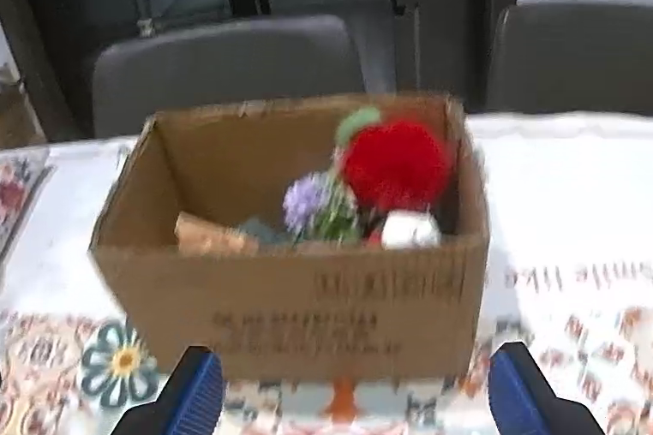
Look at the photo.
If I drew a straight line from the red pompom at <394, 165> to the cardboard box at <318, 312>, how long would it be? About 11.0 centimeters
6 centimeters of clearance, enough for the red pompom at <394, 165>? No
